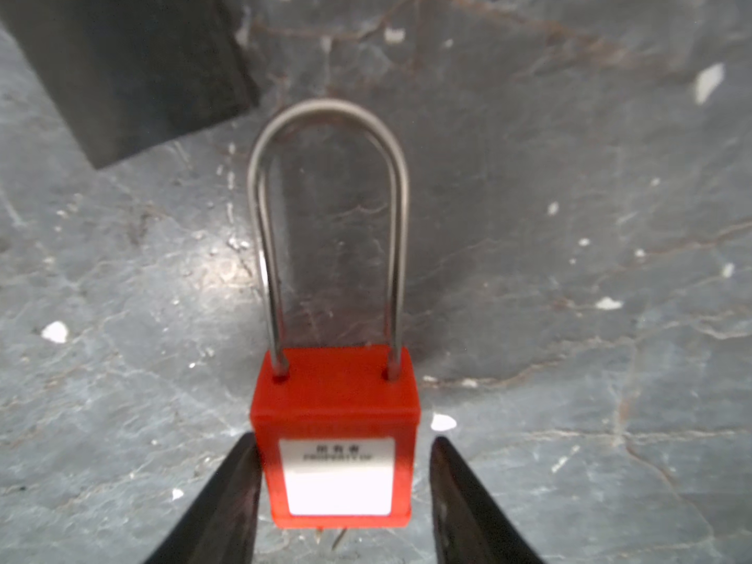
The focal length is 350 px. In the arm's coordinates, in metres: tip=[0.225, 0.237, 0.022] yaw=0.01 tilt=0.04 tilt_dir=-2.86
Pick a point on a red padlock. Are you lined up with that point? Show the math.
Red padlock: pixel (334, 426)
Spot straight below the gripper: (341, 451)
Offset right in the image ≈ -0.001 m
Offset up in the image ≈ 0.018 m
Image right, in the arm's axes = (cos(yaw), sin(yaw)) = (cos(0.01), sin(0.01)) = (1.000, 0.010)
Image up, in the arm's axes = (-sin(yaw), cos(yaw)) = (-0.010, 1.000)
Move = offset right · image right + offset up · image up = -0.001 · (1.000, 0.010) + 0.018 · (-0.010, 1.000) = (-0.001, 0.018) m
New position = tip + move = (0.225, 0.237) + (-0.001, 0.018) = (0.224, 0.255) m
Distance to move = √((-0.001)² + 0.018²) = 0.018 m
Lined up (within 0.02 m)? 0.018 < 0.02, so yes
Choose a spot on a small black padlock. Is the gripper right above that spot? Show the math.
Small black padlock: pixel (120, 45)
Spot straight below the gripper: (341, 451)
Offset right in the image ≈ -0.034 m
Offset up in the image ≈ 0.088 m
Image right, in the arm's axes = (cos(yaw), sin(yaw)) = (cos(0.01), sin(0.01)) = (1.000, 0.010)
Image up, in the arm's axes = (-sin(yaw), cos(yaw)) = (-0.010, 1.000)
Move = offset right · image right + offset up · image up = -0.034 · (1.000, 0.010) + 0.088 · (-0.010, 1.000) = (-0.035, 0.088) m
New position = tip + move = (0.225, 0.237) + (-0.035, 0.088) = (0.190, 0.325) m
Distance to move = √((-0.035)² + 0.088²) = 0.095 m
Lined up (within 0.02 m)? 0.095 ≥ 0.02, so no
